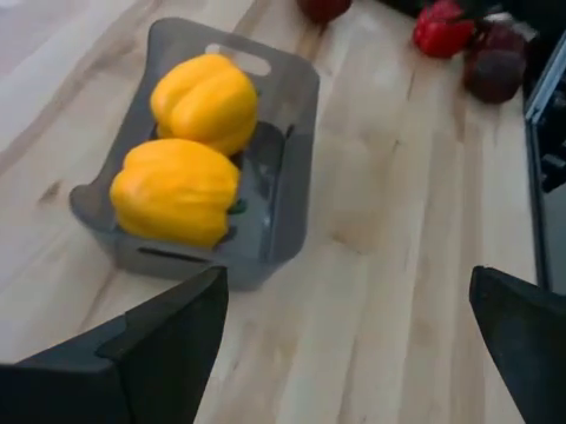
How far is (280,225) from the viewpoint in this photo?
32.6 cm

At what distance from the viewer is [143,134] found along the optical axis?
1.020 ft

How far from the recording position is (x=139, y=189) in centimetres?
24.9

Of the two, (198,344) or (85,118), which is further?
(85,118)

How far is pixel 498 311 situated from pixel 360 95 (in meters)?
0.401

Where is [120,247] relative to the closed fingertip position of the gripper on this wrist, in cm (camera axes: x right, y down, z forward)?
(-11.8, 0.2, 13.4)

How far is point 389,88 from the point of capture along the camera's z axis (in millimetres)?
476

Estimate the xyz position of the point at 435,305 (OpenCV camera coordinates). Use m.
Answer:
(0.140, 0.086, 0.337)

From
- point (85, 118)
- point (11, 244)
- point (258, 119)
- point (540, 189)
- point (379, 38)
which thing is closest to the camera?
point (11, 244)

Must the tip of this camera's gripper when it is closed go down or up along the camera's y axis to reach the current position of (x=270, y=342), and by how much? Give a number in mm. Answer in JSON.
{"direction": "down", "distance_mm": 78}

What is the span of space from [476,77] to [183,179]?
17.44 inches

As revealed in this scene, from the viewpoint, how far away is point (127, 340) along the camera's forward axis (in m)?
0.066

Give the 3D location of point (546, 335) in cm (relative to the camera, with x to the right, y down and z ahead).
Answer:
(5.3, 2.5, 7.1)

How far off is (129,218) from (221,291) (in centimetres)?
17.4

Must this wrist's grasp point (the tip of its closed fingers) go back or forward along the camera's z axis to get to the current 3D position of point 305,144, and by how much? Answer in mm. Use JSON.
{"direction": "forward", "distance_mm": 194}

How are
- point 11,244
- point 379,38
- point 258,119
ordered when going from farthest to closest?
1. point 379,38
2. point 258,119
3. point 11,244

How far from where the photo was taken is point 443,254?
1.205ft

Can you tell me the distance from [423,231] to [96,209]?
290 millimetres

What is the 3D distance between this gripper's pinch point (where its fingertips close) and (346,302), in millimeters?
220

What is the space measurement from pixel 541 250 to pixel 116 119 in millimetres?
459

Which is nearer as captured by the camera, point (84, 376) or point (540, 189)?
point (84, 376)

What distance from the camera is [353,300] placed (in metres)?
0.320

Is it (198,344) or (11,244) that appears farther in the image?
(11,244)

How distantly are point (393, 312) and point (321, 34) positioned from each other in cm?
36.1

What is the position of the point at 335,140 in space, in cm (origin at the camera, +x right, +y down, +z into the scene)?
(5.7, -7.6, 40.5)

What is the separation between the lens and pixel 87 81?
1.193ft

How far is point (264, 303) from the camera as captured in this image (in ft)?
0.988
